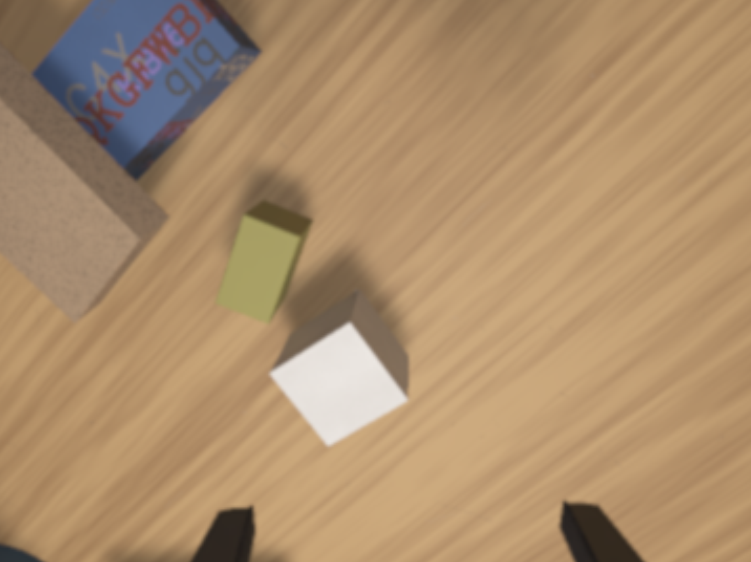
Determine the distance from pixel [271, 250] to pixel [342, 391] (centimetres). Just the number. 6.4
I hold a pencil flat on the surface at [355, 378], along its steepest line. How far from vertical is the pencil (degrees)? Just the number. 90
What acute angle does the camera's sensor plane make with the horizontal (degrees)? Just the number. 19
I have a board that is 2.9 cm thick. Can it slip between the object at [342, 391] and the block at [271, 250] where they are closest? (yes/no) No.
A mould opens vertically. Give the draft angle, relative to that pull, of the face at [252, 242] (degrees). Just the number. 90
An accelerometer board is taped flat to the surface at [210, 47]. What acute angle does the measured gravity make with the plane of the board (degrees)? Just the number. 90
